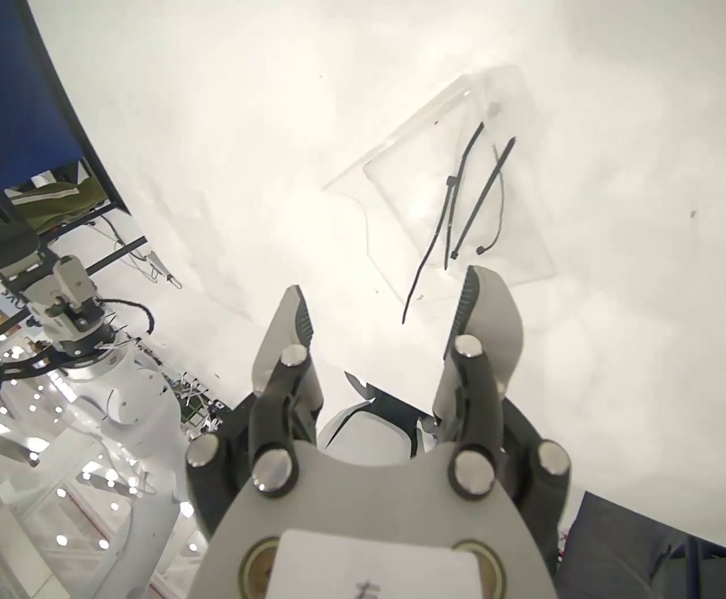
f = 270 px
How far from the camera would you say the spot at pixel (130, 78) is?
about 222 mm
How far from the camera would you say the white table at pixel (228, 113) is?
about 198 mm
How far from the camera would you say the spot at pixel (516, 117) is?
about 123 mm
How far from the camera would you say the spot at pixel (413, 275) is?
about 211 mm
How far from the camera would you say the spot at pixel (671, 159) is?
about 105 mm
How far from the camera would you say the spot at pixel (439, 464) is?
about 60 mm
